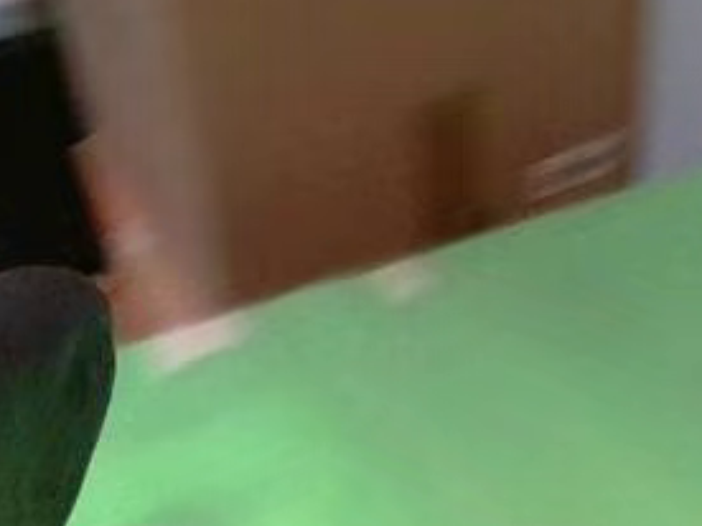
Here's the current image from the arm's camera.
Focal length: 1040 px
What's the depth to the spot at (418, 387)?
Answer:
Roughly 461 mm
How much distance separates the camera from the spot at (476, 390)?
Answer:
Roughly 457 mm
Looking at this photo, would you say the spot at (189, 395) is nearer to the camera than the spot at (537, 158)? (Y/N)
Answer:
Y
